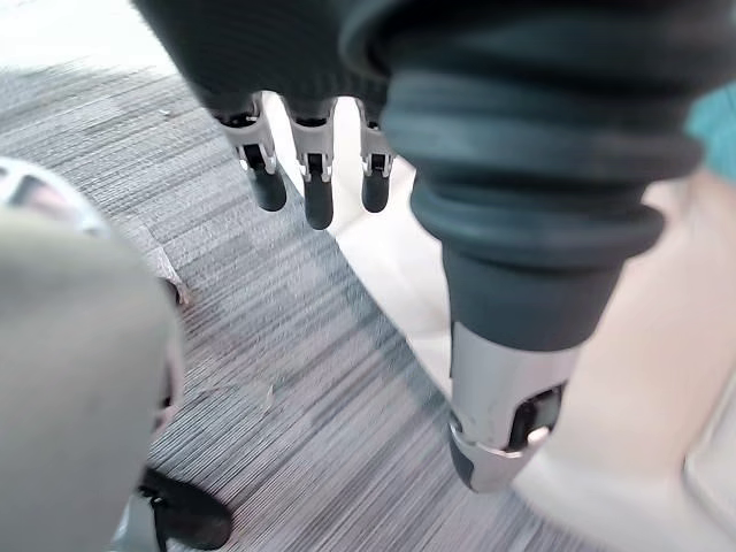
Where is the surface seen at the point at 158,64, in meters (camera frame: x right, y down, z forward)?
(-0.411, -0.413, 0.651)

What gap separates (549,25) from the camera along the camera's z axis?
0.044 m

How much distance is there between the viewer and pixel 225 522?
1.688ft

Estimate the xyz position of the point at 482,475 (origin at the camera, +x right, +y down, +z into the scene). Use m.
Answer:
(0.028, 0.050, 0.091)

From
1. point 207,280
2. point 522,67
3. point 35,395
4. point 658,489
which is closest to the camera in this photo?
point 522,67

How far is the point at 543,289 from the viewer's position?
66mm

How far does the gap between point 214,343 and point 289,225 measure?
0.241 m

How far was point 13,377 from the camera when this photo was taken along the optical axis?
3.73 inches

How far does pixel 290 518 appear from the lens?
554mm

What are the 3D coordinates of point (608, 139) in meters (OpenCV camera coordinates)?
(0.033, -0.021, 0.050)

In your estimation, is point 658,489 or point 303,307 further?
point 303,307

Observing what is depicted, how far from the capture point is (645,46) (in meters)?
0.043

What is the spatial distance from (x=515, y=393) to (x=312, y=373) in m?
0.563

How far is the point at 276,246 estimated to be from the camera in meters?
0.628

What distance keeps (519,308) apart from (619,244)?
0.065 ft

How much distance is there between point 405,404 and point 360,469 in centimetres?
13.5

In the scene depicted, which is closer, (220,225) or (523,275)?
(523,275)

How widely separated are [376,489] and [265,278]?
416mm

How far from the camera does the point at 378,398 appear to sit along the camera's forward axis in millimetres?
631

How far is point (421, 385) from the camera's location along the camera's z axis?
663mm

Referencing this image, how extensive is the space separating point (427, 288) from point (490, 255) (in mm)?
367

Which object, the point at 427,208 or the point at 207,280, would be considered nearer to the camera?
the point at 427,208

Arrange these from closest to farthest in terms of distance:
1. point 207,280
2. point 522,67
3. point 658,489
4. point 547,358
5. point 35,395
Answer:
point 522,67, point 547,358, point 35,395, point 658,489, point 207,280
